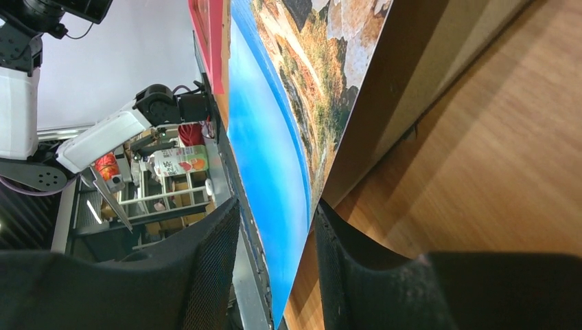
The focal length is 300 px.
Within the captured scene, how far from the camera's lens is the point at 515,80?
0.07 meters

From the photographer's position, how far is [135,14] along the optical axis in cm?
77.3

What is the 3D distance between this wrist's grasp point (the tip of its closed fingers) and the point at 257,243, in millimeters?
297

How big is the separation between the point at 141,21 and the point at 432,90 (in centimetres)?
90.2

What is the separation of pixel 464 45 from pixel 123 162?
121.3cm

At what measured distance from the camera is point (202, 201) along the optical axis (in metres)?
4.41

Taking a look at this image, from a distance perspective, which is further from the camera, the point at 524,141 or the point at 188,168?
the point at 188,168

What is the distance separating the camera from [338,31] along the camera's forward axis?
119 millimetres

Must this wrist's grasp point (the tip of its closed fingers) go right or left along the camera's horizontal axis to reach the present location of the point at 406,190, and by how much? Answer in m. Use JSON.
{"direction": "right", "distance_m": 0.052}

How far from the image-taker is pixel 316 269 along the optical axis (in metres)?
0.23

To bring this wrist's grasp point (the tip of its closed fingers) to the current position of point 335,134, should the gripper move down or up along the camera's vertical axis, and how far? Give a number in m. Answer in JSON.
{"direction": "up", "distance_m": 0.032}

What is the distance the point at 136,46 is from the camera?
83.0cm

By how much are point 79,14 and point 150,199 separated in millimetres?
4239

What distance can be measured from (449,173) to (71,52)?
3.234ft

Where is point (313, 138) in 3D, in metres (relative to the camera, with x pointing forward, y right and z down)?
(0.156, 0.013, -0.013)

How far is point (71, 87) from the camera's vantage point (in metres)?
0.85

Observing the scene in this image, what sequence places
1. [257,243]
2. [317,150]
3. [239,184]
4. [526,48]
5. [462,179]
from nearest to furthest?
[526,48] → [462,179] → [317,150] → [257,243] → [239,184]

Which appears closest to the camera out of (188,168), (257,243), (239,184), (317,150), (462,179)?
(462,179)

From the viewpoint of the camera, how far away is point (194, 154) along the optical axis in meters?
1.03

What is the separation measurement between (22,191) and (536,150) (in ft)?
2.67

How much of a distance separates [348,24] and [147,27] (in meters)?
0.87

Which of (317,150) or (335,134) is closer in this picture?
(335,134)

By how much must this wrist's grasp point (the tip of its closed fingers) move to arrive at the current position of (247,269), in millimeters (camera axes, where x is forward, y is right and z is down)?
(406, -71, 180)

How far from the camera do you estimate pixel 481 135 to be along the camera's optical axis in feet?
0.27

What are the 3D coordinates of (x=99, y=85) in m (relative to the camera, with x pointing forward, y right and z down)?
(0.874, -0.563, -0.232)

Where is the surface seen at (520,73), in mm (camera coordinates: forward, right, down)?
(70, 56, -22)

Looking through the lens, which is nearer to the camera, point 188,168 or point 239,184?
point 239,184
